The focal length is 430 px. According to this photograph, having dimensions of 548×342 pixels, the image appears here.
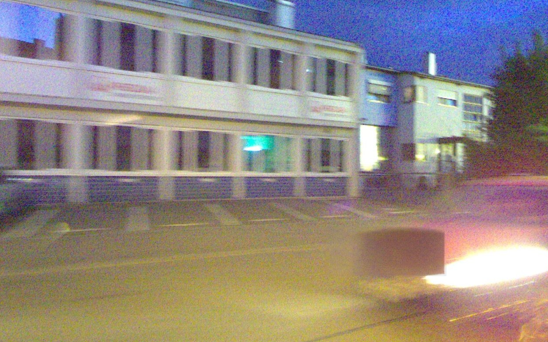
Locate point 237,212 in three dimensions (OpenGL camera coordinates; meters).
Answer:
(-1.16, -1.26, -13.66)

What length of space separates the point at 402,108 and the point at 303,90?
1799 centimetres

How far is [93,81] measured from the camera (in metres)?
13.7

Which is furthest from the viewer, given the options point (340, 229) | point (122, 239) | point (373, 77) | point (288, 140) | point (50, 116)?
point (373, 77)

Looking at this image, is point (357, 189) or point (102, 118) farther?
point (357, 189)

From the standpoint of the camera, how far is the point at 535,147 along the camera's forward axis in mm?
21336

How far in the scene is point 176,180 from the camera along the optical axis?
1563 cm

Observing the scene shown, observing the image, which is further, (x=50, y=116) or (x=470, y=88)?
(x=470, y=88)

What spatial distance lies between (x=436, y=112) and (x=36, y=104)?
29351mm

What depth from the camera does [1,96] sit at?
12.2 meters

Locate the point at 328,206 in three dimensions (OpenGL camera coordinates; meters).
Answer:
(2.04, -1.28, -16.36)

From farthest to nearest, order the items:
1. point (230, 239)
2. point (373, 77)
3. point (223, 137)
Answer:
point (373, 77), point (223, 137), point (230, 239)

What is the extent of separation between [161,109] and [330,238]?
7.74 meters

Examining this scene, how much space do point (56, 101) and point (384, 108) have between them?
1008 inches

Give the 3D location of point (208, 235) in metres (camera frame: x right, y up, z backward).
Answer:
(-1.51, -1.43, -9.84)

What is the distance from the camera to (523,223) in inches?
217

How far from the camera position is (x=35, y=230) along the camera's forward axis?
30.9 feet

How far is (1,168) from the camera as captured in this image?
10.3 meters

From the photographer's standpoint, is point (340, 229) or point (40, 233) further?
point (340, 229)

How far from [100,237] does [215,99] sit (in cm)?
831

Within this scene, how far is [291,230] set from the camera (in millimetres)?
11287

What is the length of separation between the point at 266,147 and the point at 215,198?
5218 millimetres

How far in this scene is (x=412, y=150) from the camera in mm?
36591
